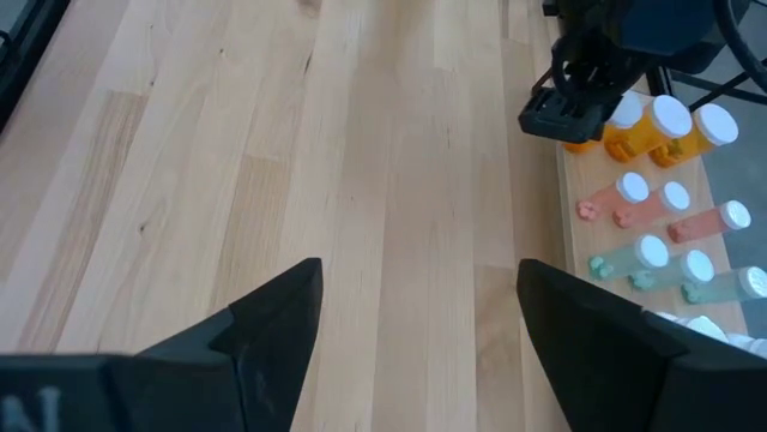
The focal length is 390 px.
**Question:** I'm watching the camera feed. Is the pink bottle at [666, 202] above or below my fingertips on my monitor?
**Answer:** Above.

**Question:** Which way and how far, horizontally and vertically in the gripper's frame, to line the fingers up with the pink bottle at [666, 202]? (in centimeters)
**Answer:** Right 24.0 cm / down 5.3 cm.

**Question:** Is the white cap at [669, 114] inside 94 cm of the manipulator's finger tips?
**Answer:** Yep.

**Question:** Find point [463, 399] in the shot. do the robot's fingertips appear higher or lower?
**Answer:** Higher.

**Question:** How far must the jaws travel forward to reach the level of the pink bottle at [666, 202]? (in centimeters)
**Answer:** 22.9 cm.

